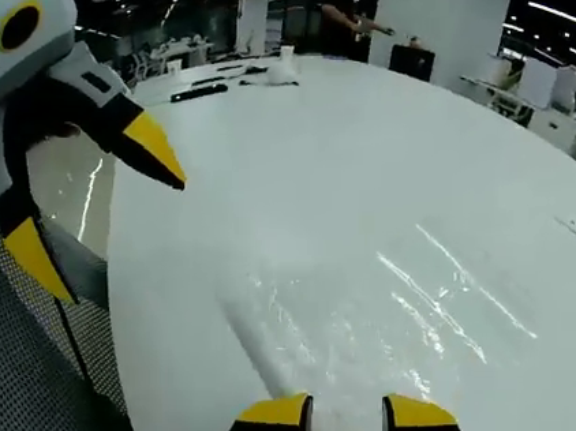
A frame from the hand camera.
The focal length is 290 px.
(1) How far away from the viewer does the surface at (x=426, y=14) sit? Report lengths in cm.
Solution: About 184.6 cm
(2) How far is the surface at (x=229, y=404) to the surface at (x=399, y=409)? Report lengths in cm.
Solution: About 11.7 cm
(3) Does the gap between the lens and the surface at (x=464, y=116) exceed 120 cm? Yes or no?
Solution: No
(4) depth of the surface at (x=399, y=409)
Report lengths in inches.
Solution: About 3.0 in
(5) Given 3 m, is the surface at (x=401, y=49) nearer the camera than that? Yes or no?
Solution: Yes
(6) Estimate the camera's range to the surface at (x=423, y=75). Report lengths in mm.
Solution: About 2057 mm
